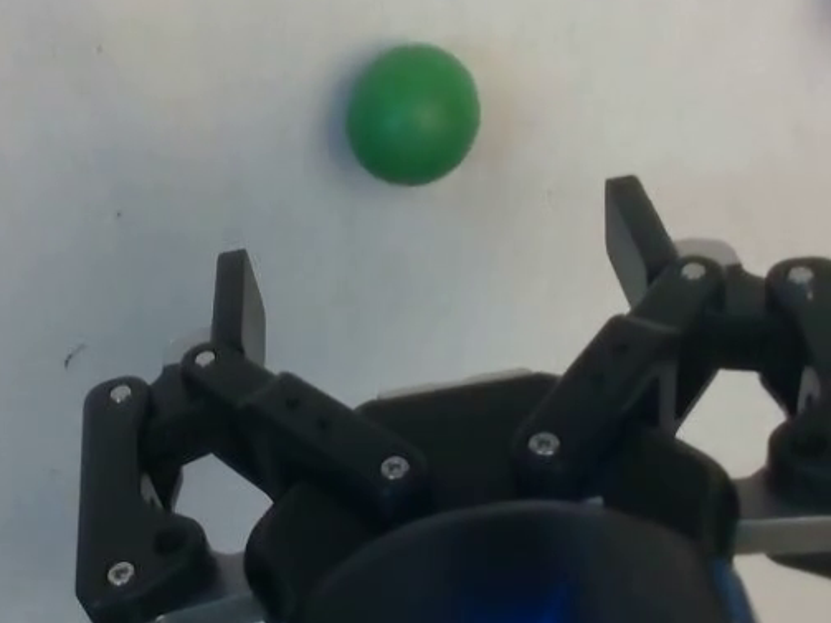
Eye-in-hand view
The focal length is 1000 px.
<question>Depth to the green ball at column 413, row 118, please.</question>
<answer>11.7 inches.</answer>
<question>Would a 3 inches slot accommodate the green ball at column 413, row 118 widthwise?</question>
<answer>Yes.</answer>
